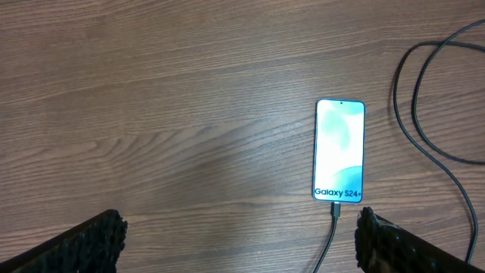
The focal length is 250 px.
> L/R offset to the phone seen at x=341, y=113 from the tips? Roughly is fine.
15 centimetres right.
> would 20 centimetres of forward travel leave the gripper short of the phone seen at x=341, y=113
Yes.
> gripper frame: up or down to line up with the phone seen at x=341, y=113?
Down.
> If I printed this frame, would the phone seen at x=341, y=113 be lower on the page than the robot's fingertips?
No.
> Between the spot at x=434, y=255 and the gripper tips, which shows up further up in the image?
The gripper tips.
